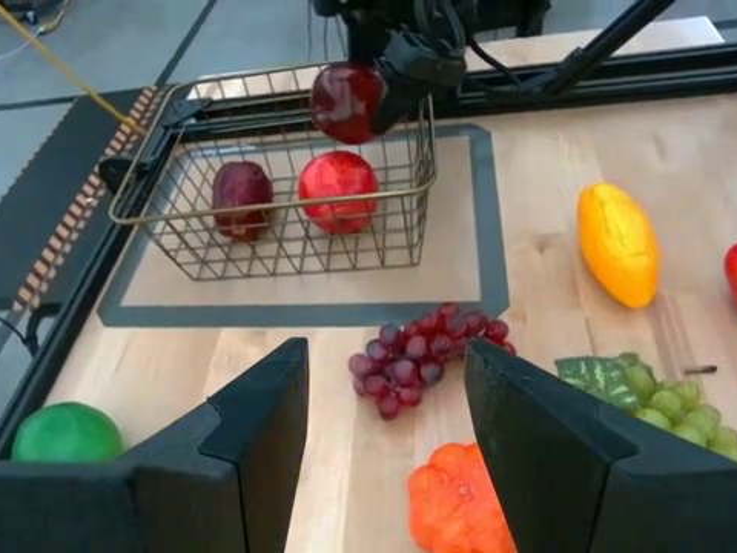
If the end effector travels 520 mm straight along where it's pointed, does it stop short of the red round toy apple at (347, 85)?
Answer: no
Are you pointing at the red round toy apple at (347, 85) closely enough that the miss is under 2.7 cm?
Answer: no
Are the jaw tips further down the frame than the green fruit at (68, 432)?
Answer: no
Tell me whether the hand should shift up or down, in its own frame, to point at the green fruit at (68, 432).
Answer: down
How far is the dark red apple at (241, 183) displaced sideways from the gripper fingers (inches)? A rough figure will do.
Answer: left 4 in
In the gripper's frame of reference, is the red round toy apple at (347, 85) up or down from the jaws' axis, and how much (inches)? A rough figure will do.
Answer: up 3 in
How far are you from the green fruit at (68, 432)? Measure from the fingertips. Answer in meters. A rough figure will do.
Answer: 0.35 m
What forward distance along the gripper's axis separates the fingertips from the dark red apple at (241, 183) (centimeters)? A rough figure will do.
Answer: 42 cm
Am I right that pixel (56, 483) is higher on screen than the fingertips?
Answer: no
